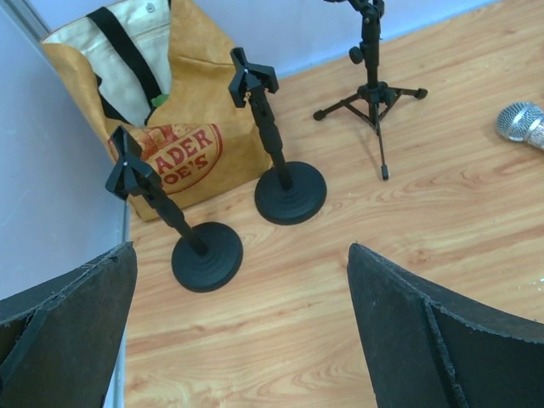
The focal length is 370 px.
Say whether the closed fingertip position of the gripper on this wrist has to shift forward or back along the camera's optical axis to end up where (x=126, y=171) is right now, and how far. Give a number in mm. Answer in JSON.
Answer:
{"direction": "forward", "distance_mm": 210}

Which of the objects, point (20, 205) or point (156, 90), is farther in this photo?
point (156, 90)

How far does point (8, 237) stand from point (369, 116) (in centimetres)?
51.9

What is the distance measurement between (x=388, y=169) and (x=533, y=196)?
6.92 inches

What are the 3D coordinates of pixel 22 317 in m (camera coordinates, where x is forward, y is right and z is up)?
(0.069, -0.050, -0.023)

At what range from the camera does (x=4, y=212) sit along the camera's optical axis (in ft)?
1.389

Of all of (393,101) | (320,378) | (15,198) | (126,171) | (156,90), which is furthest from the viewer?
(156,90)

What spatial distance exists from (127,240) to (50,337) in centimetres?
57.2

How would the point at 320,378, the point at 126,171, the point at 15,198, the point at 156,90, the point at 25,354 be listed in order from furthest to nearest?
1. the point at 156,90
2. the point at 15,198
3. the point at 320,378
4. the point at 126,171
5. the point at 25,354

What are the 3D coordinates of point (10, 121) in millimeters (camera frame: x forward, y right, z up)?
(477, -360, 114)

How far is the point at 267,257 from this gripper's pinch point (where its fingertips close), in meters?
0.373

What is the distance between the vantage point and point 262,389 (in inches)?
16.74

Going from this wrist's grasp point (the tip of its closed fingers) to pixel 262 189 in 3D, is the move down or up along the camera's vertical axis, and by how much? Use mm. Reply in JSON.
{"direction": "up", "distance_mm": 42}

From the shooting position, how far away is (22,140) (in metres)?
0.488

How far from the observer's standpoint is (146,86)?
2.090 ft

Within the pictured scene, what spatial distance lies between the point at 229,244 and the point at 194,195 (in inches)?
4.07

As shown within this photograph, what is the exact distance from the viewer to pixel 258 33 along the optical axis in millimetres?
676

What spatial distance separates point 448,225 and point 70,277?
0.477 metres

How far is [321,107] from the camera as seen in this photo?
0.654 m

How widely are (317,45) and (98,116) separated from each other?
0.452 metres

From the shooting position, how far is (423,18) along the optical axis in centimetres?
71.8

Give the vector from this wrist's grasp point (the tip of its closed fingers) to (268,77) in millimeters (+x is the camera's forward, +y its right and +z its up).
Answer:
(232, 8, 149)

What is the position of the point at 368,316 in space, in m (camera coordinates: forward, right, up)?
(0.127, 0.033, -0.038)

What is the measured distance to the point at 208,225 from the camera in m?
0.556

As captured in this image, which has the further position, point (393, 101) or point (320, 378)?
point (393, 101)

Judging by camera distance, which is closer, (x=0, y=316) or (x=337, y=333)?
(x=0, y=316)

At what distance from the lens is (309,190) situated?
546mm
